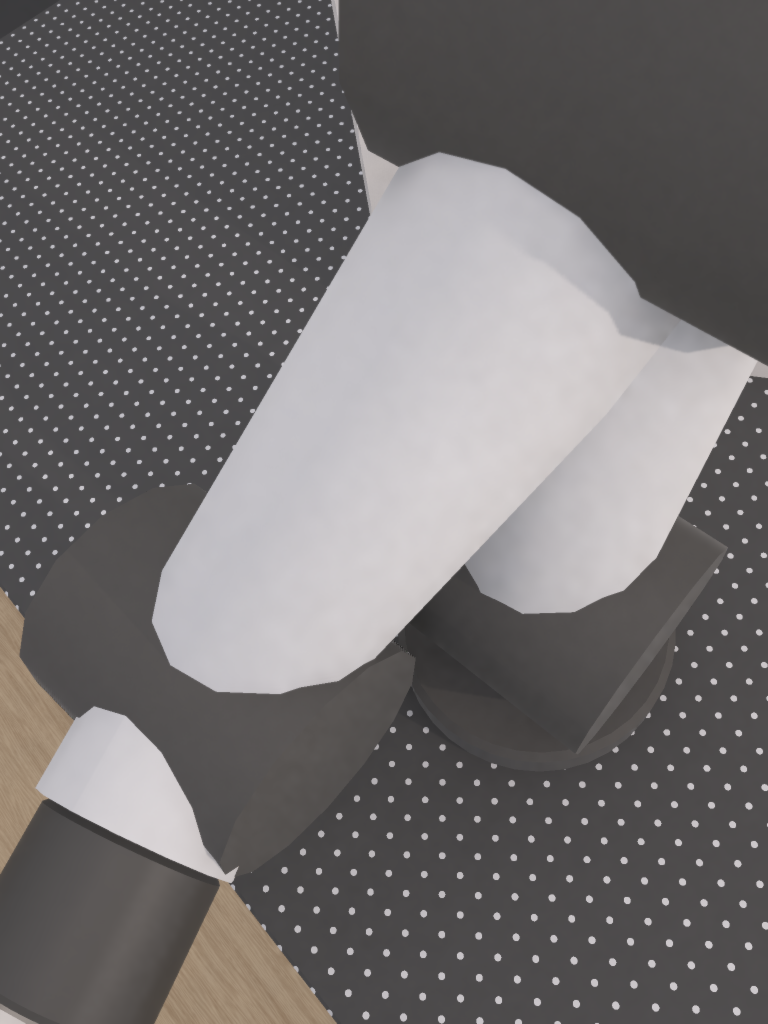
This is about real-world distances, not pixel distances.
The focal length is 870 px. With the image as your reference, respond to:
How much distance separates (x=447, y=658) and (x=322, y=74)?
50.4 cm

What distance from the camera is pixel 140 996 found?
0.971 feet

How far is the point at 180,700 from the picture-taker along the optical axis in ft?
0.995

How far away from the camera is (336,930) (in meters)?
0.429

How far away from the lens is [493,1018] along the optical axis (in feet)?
1.328

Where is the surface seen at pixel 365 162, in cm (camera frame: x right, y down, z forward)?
(-1.0, -18.2, 45.3)

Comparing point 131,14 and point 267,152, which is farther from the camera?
point 131,14

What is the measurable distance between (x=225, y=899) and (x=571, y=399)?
1.146 metres

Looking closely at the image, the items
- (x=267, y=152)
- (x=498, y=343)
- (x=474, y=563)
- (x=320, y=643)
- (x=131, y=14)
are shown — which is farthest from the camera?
(x=131, y=14)

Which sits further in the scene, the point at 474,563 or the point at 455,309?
the point at 474,563

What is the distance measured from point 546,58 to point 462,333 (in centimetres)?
6.0

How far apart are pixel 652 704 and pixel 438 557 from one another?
0.729ft

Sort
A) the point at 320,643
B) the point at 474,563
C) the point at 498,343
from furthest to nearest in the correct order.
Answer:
1. the point at 474,563
2. the point at 320,643
3. the point at 498,343

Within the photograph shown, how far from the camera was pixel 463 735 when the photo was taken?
430 millimetres

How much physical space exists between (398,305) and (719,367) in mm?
85

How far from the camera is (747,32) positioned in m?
0.140

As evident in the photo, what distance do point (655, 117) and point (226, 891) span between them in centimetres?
121.7

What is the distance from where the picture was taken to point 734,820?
42.9 cm

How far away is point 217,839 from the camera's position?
0.300m

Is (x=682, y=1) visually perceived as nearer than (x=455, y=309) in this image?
Yes

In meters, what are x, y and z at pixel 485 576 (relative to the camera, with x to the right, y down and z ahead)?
(0.039, 0.025, 0.335)

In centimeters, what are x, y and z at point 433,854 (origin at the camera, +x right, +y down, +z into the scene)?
(2.5, 17.3, 43.9)

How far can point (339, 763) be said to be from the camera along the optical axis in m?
0.354
